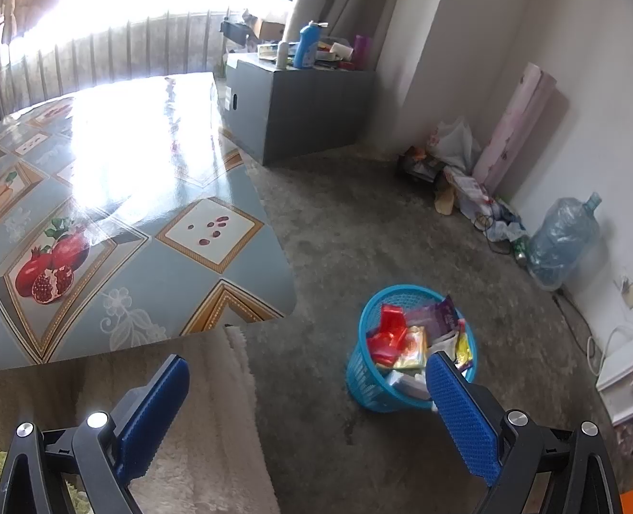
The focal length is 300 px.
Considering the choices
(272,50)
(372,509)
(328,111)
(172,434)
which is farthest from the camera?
(328,111)

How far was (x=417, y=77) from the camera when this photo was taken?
108.1cm

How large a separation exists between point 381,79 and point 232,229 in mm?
1367

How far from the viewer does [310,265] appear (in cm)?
84.9

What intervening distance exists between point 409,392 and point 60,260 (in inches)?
19.43

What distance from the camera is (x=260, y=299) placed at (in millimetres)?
201

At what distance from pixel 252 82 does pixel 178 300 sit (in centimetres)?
104.8

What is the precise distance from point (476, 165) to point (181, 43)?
2176 millimetres

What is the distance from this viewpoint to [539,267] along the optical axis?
103.3cm

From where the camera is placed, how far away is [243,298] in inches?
7.75

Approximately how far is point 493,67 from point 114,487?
1.796 metres

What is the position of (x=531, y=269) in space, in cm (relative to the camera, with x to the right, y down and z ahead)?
(96.3, 3.9, 106.4)

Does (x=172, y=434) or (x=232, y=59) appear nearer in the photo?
(x=172, y=434)

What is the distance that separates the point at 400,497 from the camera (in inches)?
18.59

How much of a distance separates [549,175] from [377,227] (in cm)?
99.7

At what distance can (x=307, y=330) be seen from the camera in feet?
2.339

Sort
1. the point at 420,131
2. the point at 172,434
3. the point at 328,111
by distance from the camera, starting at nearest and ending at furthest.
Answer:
1. the point at 172,434
2. the point at 328,111
3. the point at 420,131

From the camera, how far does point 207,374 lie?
0.717 ft

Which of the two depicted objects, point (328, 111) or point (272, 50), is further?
point (328, 111)

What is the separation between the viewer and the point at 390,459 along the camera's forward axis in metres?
0.532

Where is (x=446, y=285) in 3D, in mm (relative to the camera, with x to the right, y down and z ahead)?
(431, 88, 911)

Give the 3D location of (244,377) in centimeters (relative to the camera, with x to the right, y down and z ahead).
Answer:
(-6.6, 10.9, 24.9)

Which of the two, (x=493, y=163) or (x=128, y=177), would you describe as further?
(x=493, y=163)
